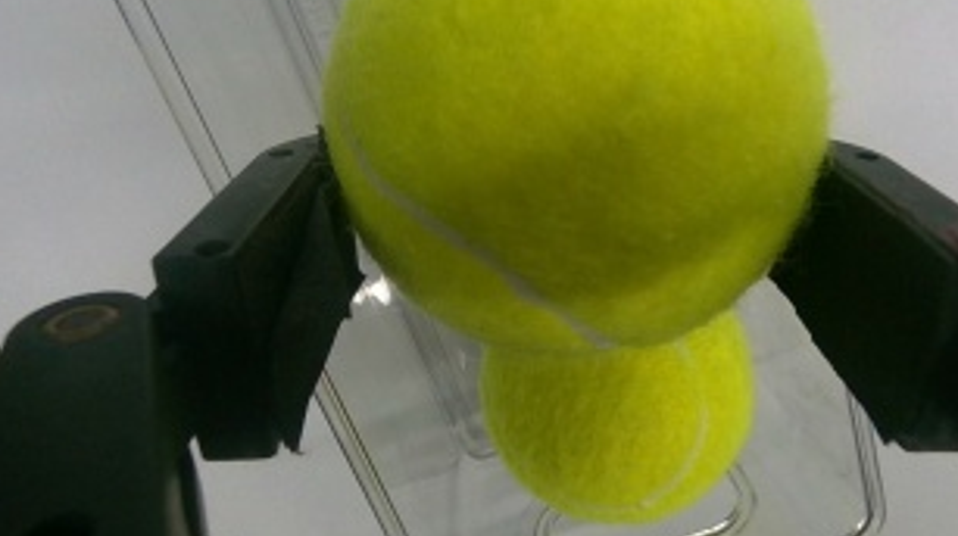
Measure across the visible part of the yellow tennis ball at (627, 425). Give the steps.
Physical size ≈ 5.9 cm
Endpoints: (498, 446), (754, 406)
Size in pixels = √((754 − 498)² + (446 − 406)²) = 259 px
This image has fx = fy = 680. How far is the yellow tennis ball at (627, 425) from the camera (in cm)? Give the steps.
Distance from the camera = focal length × physical size ÷ size in pixels = 680 × 5.9 ÷ 259 = 15.5 cm
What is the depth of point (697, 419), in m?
0.14
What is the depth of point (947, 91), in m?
0.20
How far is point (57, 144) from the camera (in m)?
0.17
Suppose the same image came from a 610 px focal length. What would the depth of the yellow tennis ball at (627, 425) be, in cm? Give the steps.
Distance from the camera = focal length × physical size ÷ size in pixels = 610 × 5.9 ÷ 259 = 13.9 cm
